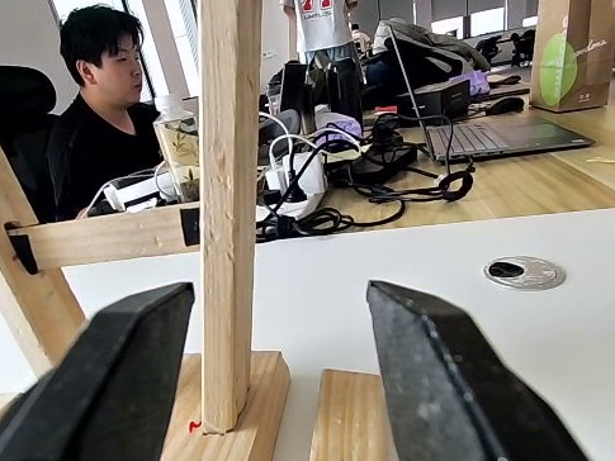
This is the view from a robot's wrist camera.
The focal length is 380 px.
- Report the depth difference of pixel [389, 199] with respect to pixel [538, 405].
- approximately 54.9 cm
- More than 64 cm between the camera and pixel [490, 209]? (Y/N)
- N
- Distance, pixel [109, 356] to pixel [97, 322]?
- approximately 1.1 cm
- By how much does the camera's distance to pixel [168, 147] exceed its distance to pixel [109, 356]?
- approximately 54.7 cm
